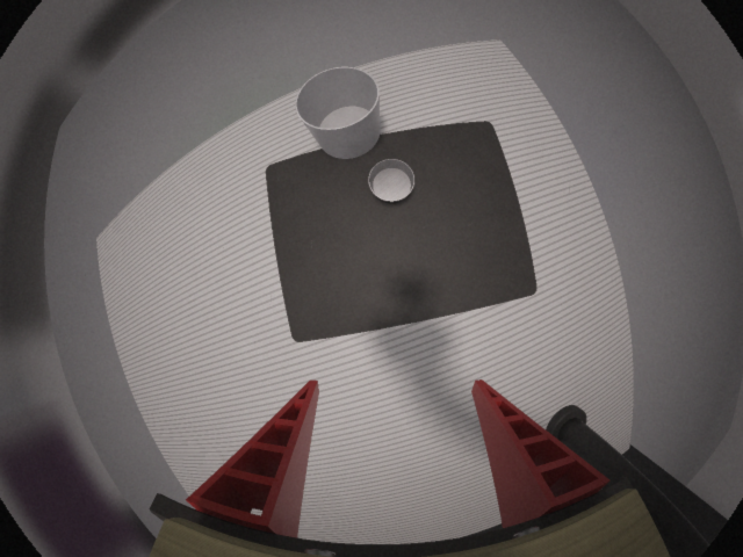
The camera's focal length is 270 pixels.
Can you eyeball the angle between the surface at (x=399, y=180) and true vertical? 90 degrees
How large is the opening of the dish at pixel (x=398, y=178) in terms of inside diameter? 64 millimeters
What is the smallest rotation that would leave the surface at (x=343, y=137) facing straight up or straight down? 87 degrees
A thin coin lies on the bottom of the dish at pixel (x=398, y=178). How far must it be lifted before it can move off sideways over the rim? 25 millimeters
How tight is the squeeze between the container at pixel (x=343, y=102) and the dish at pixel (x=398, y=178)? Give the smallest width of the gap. 37 millimeters
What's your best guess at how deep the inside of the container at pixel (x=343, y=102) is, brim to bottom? 97 millimeters
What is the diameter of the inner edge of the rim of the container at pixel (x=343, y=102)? 111 millimeters
